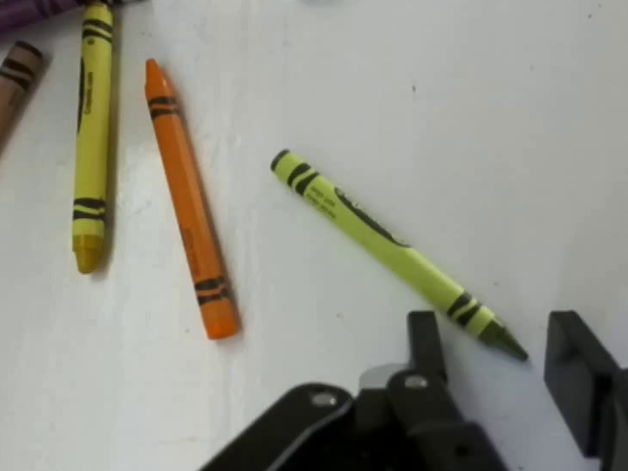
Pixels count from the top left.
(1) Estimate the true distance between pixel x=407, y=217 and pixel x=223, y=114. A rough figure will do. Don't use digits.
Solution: sixty-six millimetres
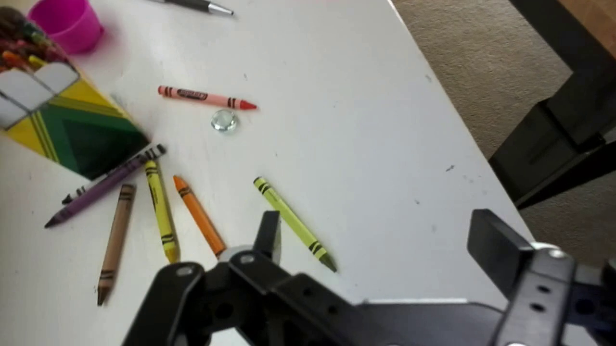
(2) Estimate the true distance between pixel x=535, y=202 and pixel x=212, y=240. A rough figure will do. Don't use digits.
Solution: seven hundred seventy-five millimetres
